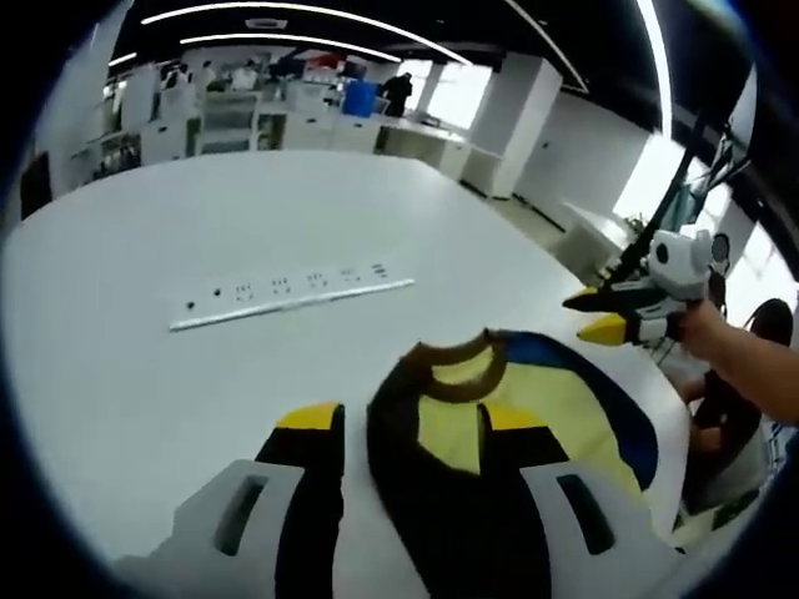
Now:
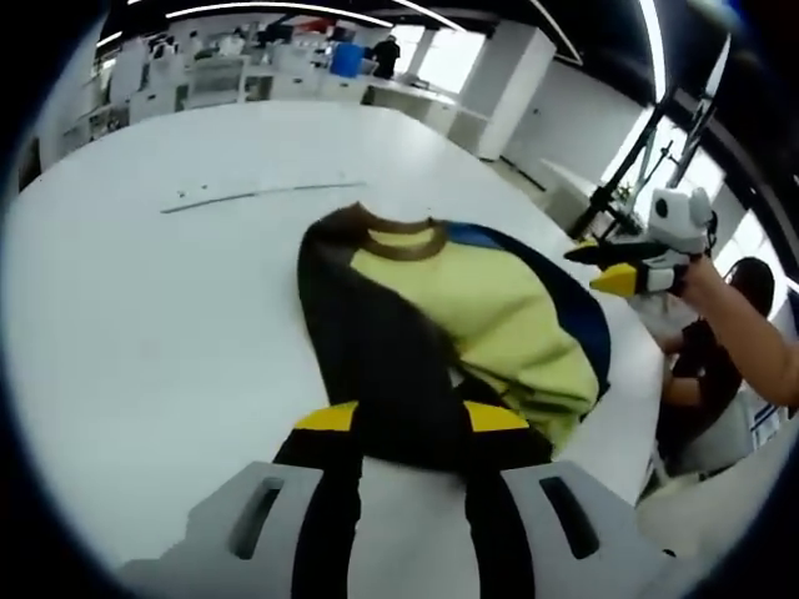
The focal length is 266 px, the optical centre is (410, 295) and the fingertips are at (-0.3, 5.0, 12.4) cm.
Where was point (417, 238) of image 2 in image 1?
[478, 364]
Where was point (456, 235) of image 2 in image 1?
[515, 351]
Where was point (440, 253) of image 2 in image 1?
[502, 381]
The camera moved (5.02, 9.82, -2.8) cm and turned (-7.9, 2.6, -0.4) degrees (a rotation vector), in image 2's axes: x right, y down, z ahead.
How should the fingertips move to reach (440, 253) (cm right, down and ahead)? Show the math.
Match in image 1: (502, 381)
Lens distortion: too large to triangulate
Estimated depth ≈ 27.6 cm
Right of the camera = (x - centre x) · depth / focal length = (440 - 410) · 27.6 / 266 = 3.1 cm
Down from the camera = (y - centre y) · depth / focal length = (253 - 295) · 27.6 / 266 = -4.4 cm
Offset = (right, down, depth) - fingertips = (3.1, -4.4, 27.6) - (-0.3, 5.0, 12.4) = (3.4, -9.4, 15.2) cm
Between the fingers? no
